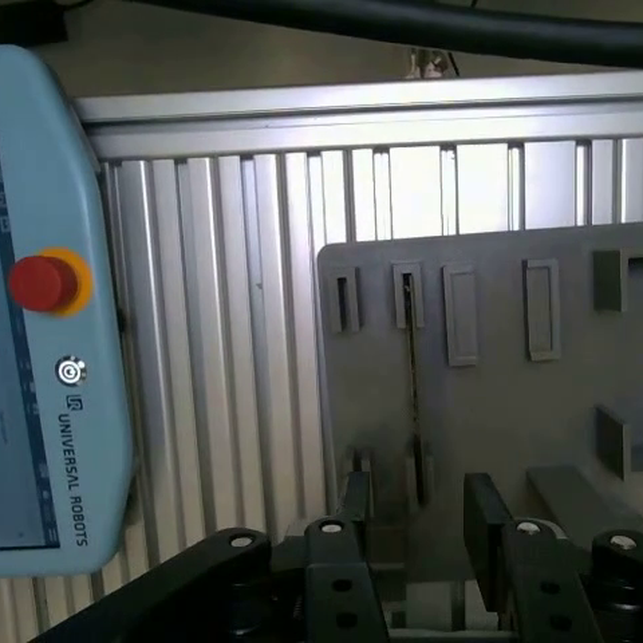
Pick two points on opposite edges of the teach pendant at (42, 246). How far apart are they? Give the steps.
Physical size ≈ 28.7 cm
Opposite edges: (42, 62), (42, 575)
Apparent size = 575 - 62 = 513 px
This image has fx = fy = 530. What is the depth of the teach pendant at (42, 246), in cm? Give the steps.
Distance from the camera = focal length * physical size / apparent size = 530 * 28.7 / 513 = 29.7 cm
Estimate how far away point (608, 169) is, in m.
0.31
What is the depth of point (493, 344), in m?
0.31
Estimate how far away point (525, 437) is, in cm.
32.0
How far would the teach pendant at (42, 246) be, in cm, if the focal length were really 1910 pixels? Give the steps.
Distance from the camera = focal length * physical size / apparent size = 1910 * 28.7 / 513 = 106.9 cm
